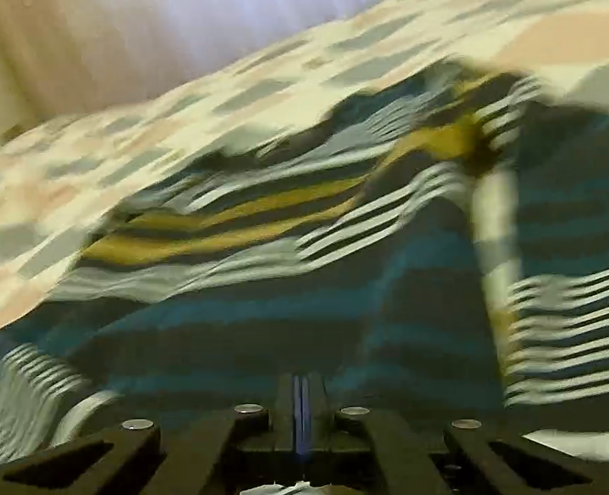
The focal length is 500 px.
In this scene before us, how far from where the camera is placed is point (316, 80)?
2.998ft

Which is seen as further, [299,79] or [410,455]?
[299,79]

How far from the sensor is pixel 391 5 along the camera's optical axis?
48.10 inches

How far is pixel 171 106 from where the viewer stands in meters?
1.251

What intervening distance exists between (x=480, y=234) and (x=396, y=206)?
0.260ft

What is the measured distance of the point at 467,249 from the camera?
0.297 meters

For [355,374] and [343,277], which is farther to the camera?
[343,277]

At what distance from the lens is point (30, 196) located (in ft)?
3.210

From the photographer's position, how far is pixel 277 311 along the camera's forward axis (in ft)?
1.071

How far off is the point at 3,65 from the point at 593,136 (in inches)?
92.35

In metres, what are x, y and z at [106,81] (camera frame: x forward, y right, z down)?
(2.106, -0.883, -0.760)

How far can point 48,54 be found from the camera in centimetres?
202.8

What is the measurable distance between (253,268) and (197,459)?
1.037 feet

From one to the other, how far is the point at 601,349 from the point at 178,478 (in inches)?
7.52

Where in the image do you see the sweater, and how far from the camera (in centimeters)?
(333, 299), 31.7 centimeters

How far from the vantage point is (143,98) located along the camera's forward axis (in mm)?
2147

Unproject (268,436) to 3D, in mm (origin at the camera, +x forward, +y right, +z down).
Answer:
(95, -7, 37)

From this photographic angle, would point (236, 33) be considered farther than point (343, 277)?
Yes
